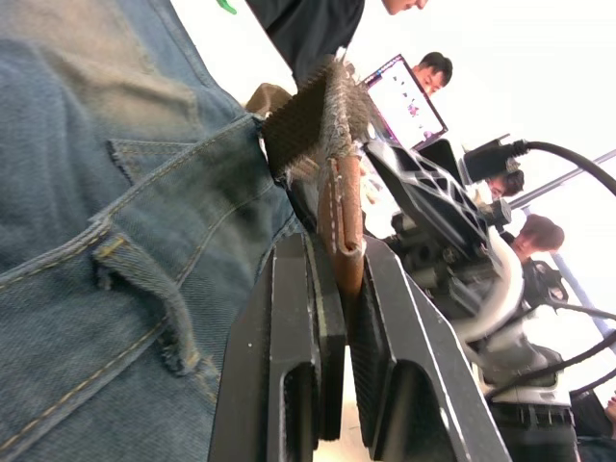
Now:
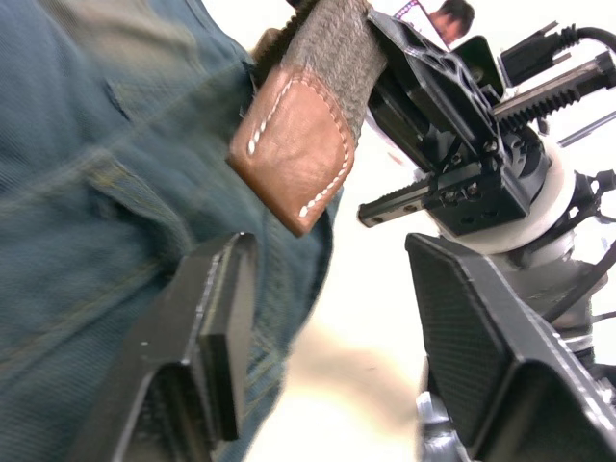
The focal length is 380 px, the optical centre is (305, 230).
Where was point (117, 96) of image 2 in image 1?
[119, 155]
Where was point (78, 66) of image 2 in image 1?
[83, 126]
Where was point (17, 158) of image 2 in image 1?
[20, 227]
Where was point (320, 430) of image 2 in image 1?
out of view
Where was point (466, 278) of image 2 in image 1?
on the gripper
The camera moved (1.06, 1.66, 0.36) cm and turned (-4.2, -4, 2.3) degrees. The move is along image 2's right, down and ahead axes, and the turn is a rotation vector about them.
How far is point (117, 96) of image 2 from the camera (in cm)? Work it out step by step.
Match in image 1: (119, 155)
Lens distortion: small
Corrected for the turn = (119, 155) rotated by (4.2, 4, -2.3) degrees = (145, 135)
Shift in y = 135 − 96 = 39 px
Pixels from centre = 135 − 230 = -95 px
Depth = (focal length × move down − pixels from centre × move ahead) ÷ shift = (380 × 1.66 − (-95) × 0.36) ÷ 39 = (630.8 − (-34.2)) ÷ 39 = 665 ÷ 39 = 17.1 cm
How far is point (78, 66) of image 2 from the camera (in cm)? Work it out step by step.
Match in image 1: (83, 126)
Lens distortion: small
Corrected for the turn = (83, 126) rotated by (4.2, 4, -2.3) degrees = (109, 108)
Shift in y = 108 − 66 = 42 px
Pixels from centre = 108 − 230 = -122 px
Depth = (focal length × move down − pixels from centre × move ahead) ÷ shift = (380 × 1.66 − (-122) × 0.36) ÷ 42 = (630.8 − (-43.92)) ÷ 42 = 674.72 ÷ 42 = 16.1 cm
